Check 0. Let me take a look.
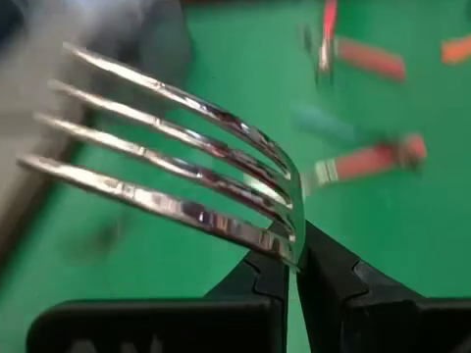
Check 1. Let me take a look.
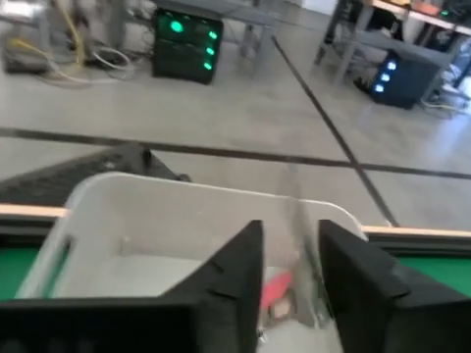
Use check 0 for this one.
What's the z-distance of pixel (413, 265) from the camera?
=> around 260 mm
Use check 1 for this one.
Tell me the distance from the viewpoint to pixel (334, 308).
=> around 86 mm
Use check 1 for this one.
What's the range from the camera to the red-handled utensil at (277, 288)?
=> around 257 mm
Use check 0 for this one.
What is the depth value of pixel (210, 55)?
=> around 518 mm
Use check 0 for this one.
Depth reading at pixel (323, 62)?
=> around 433 mm
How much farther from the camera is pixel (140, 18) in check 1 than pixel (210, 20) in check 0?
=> 1946 mm
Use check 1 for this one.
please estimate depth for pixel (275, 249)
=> around 269 mm
